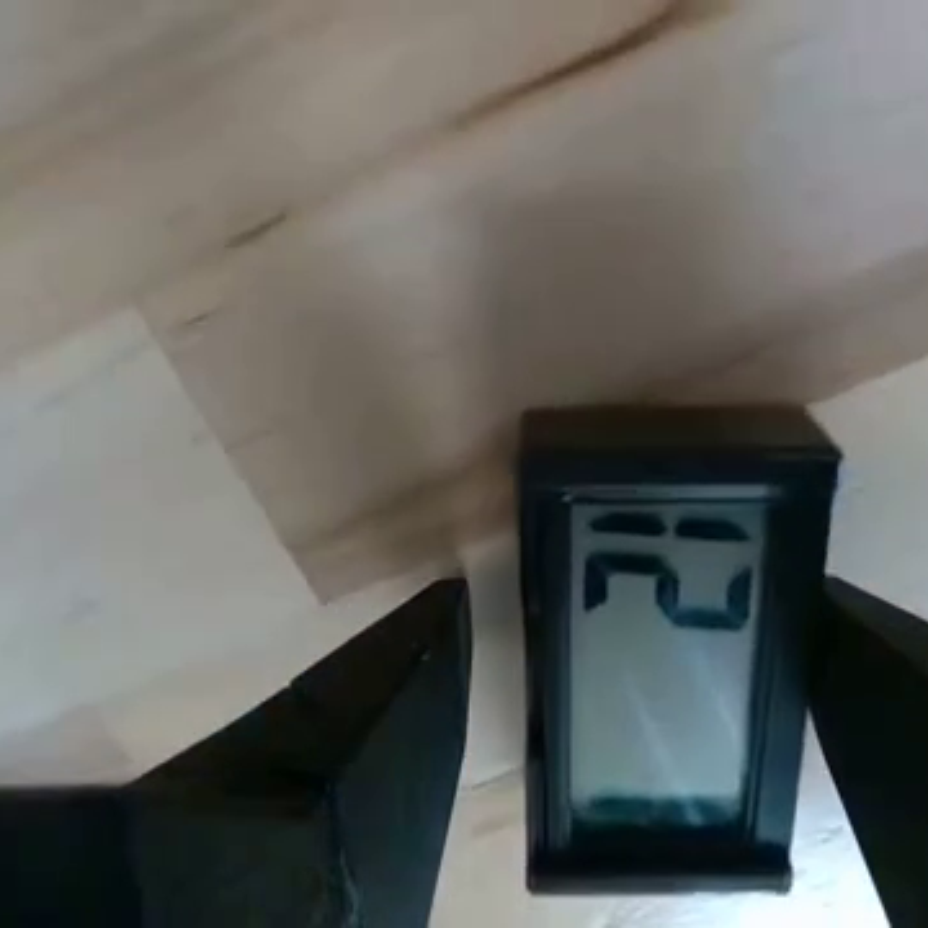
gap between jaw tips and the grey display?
1.0 cm
